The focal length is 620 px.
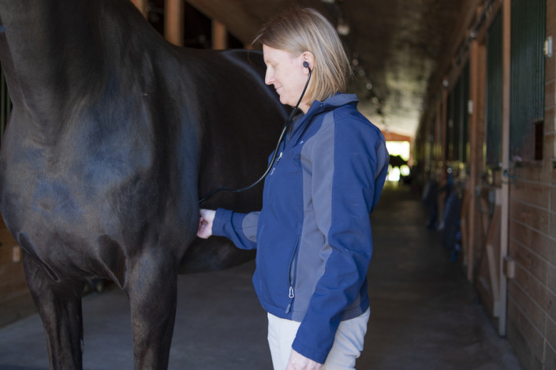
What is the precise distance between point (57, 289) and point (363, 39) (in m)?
9.72

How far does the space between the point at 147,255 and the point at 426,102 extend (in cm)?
1851

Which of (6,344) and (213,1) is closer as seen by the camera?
(6,344)

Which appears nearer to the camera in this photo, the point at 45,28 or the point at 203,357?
the point at 45,28

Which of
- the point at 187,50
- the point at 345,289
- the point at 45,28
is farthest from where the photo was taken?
the point at 187,50

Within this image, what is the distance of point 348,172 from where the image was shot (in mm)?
1255

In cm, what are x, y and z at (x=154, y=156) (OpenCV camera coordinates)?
(-34, -8, 168)

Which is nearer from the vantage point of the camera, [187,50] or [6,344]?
[187,50]

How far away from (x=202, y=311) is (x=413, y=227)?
5.86m

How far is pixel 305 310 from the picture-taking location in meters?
1.33

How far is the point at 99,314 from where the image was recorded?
4.04 meters

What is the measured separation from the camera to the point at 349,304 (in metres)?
1.23

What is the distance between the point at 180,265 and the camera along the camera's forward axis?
200cm

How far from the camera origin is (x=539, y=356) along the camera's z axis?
2.74 metres

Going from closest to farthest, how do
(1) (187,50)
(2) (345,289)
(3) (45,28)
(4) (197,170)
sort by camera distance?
1. (2) (345,289)
2. (3) (45,28)
3. (4) (197,170)
4. (1) (187,50)

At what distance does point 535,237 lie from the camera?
9.69ft

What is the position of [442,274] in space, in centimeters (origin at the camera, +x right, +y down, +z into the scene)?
(150, 82, 568)

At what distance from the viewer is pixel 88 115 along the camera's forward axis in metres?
1.61

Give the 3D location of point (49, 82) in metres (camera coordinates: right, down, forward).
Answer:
(-0.57, -0.25, 1.52)

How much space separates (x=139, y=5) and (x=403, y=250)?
4.00 meters

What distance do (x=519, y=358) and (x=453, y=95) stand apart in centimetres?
599

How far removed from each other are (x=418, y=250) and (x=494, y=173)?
2.95 metres

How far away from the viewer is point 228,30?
798cm
